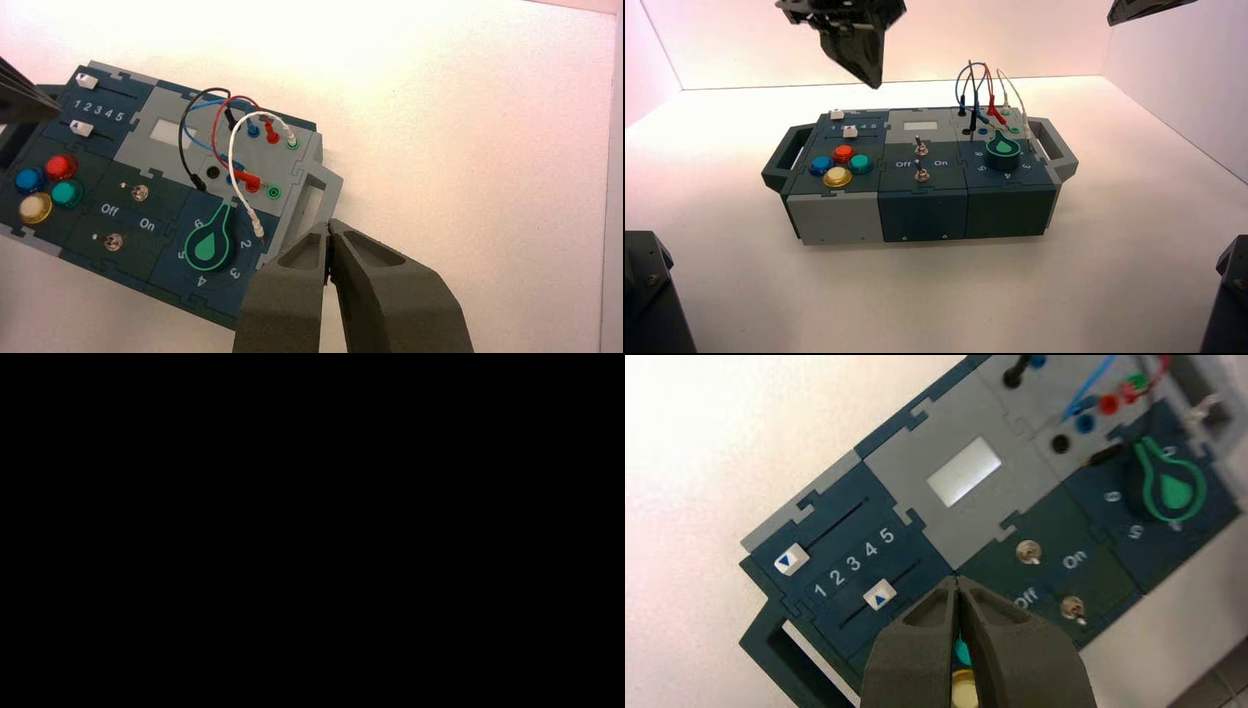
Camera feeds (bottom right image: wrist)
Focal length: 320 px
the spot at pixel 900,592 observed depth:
22 centimetres.
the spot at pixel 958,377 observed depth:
22 centimetres.
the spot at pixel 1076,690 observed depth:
7 centimetres.
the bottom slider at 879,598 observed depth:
22 centimetres.
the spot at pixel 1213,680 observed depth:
34 centimetres.
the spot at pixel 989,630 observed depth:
9 centimetres.
